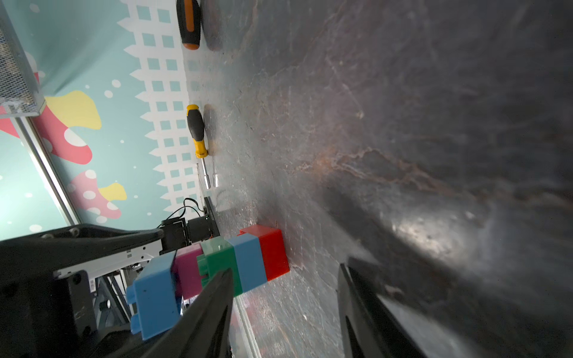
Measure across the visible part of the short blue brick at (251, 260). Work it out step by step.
True size ≈ 1.9 cm
Edge pixels: (237, 265), (262, 257)
Apparent size = √((262 − 237)² + (265 − 257)²) = 26 px
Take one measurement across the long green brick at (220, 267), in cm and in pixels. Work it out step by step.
True size ≈ 2.6 cm
Edge pixels: (199, 271), (236, 264)
Apparent size = √((236 − 199)² + (271 − 264)²) = 38 px
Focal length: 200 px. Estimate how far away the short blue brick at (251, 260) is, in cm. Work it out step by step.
Depth = focal length × true size / apparent size = 200 × 1.9 / 26 = 14.6 cm
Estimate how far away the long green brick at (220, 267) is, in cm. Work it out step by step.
Depth = focal length × true size / apparent size = 200 × 2.6 / 38 = 13.7 cm
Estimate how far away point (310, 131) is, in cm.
10.5
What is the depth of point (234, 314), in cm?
49.2
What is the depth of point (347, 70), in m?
0.078
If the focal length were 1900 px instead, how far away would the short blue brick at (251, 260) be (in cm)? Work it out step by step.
Depth = focal length × true size / apparent size = 1900 × 1.9 / 26 = 138.8 cm
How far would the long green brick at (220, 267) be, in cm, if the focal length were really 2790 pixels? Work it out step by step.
Depth = focal length × true size / apparent size = 2790 × 2.6 / 38 = 190.9 cm
